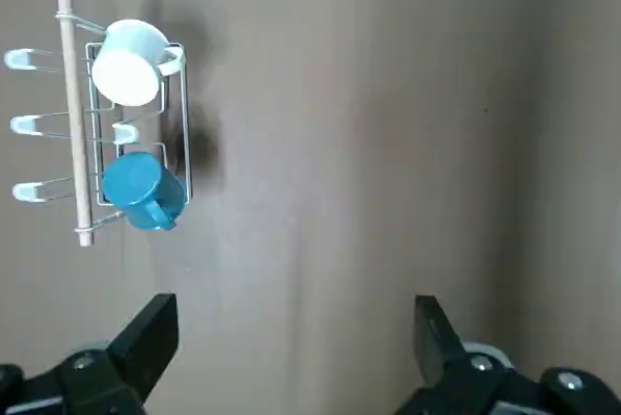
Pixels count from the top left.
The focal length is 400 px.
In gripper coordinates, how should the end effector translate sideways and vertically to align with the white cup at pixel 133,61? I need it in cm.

The gripper should go 18.4 centimetres to the left and 12.8 centimetres up.

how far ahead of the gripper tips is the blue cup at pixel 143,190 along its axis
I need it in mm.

That'd be 267 millimetres.

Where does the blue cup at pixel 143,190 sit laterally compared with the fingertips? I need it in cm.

It comes to 18.2 centimetres to the left.

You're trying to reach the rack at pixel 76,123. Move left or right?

Pretty sure it's left.

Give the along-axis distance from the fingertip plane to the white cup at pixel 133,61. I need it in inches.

Roughly 10.4 inches ahead of the tips.

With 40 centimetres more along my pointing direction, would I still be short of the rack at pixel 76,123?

nope

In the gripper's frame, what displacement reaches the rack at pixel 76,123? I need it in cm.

Using the gripper's own axes, the move from the fingertips to the rack at pixel 76,123 is 24.1 centimetres to the left, 6.7 centimetres up and 25.3 centimetres forward.

